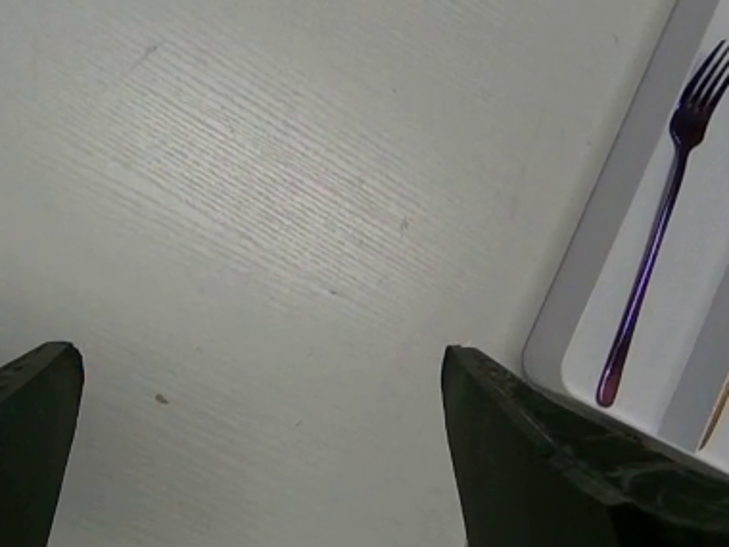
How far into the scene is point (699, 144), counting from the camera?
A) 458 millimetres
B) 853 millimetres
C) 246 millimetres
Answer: A) 458 millimetres
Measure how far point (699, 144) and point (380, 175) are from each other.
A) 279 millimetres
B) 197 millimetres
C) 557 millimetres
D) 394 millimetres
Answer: B) 197 millimetres
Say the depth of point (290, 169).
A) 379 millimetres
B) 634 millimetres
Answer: A) 379 millimetres
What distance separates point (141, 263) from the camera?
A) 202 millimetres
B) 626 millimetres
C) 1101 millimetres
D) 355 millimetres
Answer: D) 355 millimetres
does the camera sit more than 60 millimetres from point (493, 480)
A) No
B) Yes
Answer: B) Yes
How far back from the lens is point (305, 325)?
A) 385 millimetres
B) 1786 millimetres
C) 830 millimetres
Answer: A) 385 millimetres
